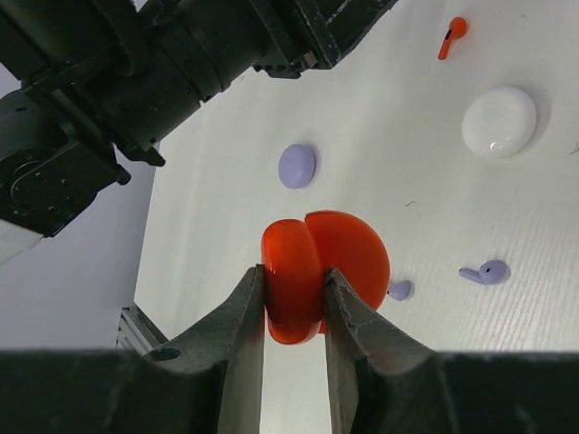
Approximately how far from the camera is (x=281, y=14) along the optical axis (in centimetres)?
24.8

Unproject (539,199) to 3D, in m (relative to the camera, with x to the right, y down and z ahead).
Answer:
(0.165, -0.011, 0.265)

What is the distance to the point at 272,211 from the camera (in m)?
0.497

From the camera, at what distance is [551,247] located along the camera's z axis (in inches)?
10.10

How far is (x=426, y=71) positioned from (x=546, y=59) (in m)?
0.095

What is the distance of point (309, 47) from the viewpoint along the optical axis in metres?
0.256

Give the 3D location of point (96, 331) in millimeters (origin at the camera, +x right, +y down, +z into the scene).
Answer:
(-408, 242, 871)

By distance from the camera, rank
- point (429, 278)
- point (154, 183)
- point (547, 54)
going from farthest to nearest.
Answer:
1. point (154, 183)
2. point (429, 278)
3. point (547, 54)

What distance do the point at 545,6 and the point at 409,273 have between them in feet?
0.698

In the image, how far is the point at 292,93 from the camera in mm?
492

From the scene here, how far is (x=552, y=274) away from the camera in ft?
0.834

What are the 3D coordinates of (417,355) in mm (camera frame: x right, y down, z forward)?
(23, 25, 71)

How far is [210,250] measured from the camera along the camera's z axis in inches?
23.94

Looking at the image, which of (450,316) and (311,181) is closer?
(450,316)

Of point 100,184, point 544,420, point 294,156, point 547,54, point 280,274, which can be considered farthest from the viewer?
point 294,156

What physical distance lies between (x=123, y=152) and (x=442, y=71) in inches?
9.95

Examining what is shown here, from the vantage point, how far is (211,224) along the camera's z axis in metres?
0.613

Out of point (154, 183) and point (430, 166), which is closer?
point (430, 166)

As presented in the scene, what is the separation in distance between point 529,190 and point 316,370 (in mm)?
259

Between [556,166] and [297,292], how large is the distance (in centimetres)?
21.9

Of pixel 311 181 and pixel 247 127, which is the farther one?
pixel 247 127

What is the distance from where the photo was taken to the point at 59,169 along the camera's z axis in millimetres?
231

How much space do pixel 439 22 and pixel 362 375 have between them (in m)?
0.355
